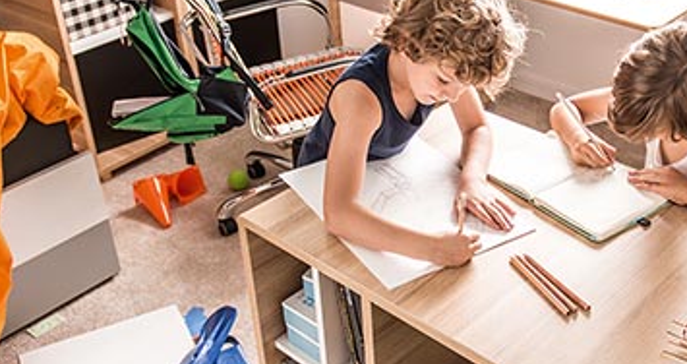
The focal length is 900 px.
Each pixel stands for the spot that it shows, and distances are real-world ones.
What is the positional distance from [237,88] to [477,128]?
1013 mm

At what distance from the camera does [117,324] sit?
2.50m

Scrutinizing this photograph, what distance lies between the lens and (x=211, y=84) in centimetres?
253

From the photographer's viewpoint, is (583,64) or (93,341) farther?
(583,64)

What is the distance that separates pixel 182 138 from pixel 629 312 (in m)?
1.69

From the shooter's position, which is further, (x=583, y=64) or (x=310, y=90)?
(x=583, y=64)

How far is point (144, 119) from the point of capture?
101 inches

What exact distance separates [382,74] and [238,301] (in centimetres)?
106

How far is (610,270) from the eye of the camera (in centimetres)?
134

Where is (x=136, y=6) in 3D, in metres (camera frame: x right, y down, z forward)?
(-0.54, -0.46, 2.52)

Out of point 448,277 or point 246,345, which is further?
point 246,345

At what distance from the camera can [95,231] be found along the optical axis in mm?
2571

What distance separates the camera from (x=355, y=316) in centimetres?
165

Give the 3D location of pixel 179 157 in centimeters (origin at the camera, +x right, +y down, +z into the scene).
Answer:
(-57, -8, 325)

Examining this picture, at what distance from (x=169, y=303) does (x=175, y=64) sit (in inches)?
25.8

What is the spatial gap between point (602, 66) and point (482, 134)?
1790 mm

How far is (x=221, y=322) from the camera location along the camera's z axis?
2.36m

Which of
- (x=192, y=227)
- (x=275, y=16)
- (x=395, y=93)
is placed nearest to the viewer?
(x=395, y=93)

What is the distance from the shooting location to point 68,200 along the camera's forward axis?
2462 mm

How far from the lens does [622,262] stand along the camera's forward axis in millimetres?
1356

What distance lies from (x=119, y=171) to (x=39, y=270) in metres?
0.75

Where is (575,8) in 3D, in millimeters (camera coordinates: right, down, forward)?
(617, -461, 2370)

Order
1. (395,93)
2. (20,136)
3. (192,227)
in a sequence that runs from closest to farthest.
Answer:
1. (395,93)
2. (20,136)
3. (192,227)
